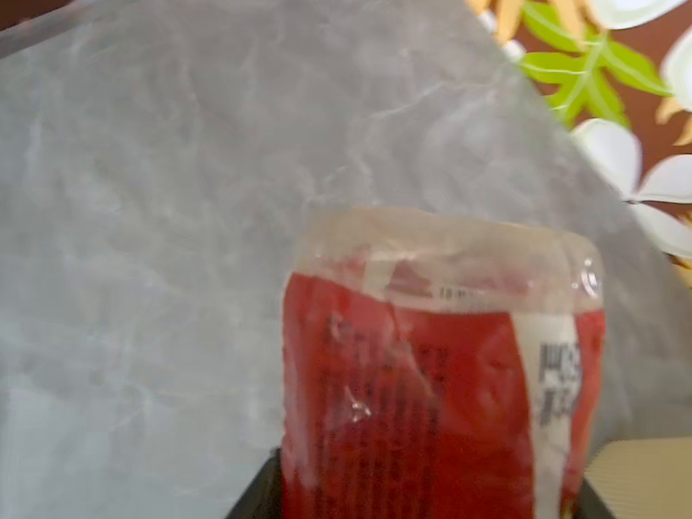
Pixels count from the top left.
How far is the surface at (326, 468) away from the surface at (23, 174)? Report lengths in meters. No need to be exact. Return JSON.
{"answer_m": 0.30}

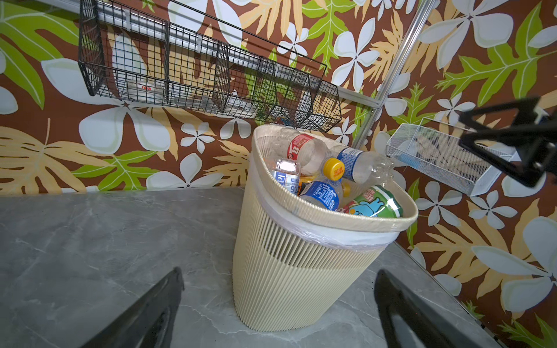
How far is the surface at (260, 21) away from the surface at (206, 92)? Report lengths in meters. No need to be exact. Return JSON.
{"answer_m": 0.22}

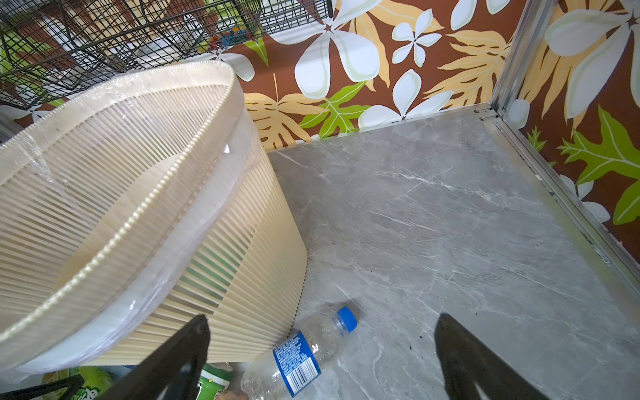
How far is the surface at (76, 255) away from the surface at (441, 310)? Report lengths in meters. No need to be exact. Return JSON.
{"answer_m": 0.47}

